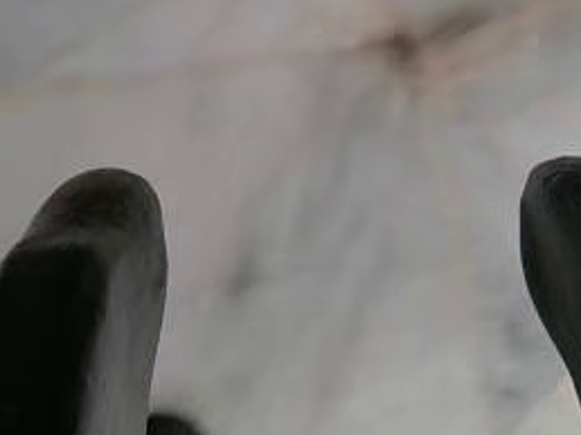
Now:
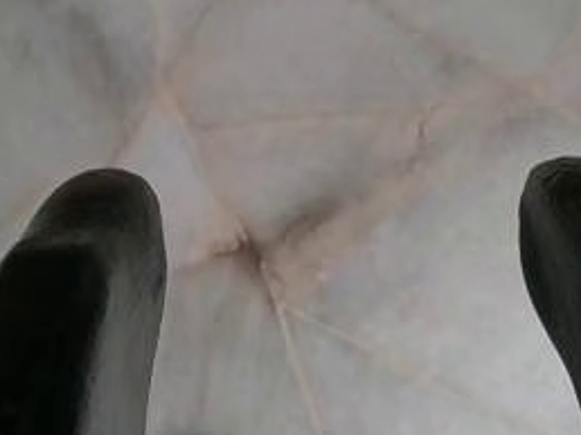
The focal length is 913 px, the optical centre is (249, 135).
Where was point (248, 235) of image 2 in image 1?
[401, 30]
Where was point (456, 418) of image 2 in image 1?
hidden
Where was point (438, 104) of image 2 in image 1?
out of view
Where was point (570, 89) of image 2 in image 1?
out of view
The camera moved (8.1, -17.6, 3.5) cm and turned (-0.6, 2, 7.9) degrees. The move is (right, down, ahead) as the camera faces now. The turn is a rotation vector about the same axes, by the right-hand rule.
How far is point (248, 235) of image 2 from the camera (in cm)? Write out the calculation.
Same point in image 1: (401, 30)
Lens distortion: small
Without the rotation = (401, 30) rotated by (0.6, -2, -7.9) degrees = (352, 3)
Shift in y = 3 - 235 = -232 px
Pixels from centre = 3 - 135 = -132 px
Depth = (focal length * move down - pixels from centre * move ahead) / shift = (913 * (-17.6) - (-132) * 3.5) / (-232) = (-16068.8 - (-462)) / (-232) = -15606.8 / (-232) = 67.3 cm
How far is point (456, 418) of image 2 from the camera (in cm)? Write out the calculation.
Same point in image 1: hidden, so can't triangulate
Depth by eye ≈ 65.2 cm
